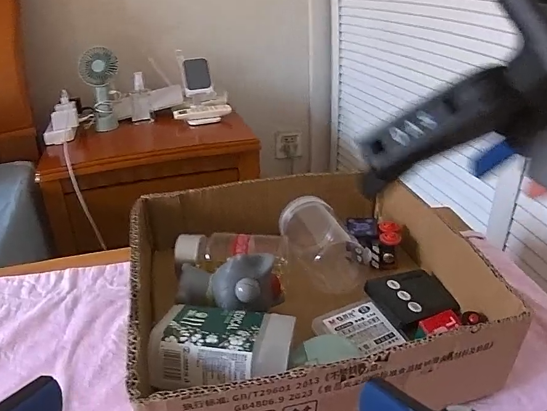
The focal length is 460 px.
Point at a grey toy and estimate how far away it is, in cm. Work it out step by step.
Location: (248, 284)
Edge pixels: (179, 282), (279, 282)
Size in the image = 279 - 179 = 100 px
True size ~ 7.1 cm
Distance from the camera = focal length * true size / size in the image = 460 * 7.1 / 100 = 32.7 cm
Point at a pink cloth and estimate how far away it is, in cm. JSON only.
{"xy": [53, 324], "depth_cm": 39.4}
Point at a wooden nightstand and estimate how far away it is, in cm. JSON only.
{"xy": [129, 162], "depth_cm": 90.7}
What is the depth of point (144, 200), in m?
0.42
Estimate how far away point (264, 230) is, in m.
0.46
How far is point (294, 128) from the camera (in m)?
1.35
